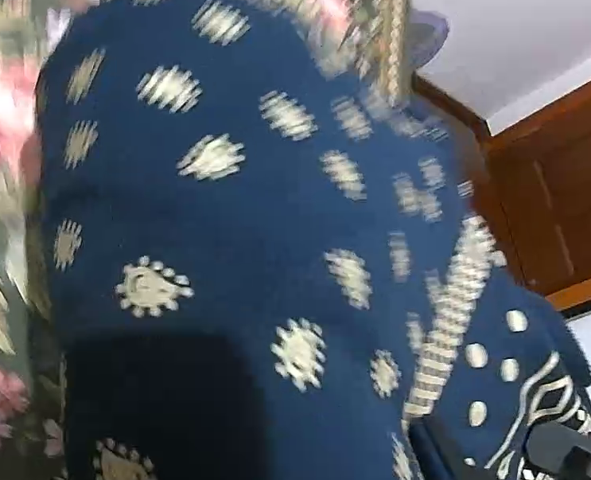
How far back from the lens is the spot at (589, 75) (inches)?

66.7 in

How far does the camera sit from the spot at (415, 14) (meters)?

1.219 m

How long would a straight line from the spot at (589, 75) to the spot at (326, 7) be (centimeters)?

179.2 cm

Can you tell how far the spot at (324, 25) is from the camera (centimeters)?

43.2 cm

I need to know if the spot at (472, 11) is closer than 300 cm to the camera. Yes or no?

Yes

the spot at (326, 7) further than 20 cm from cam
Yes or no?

Yes

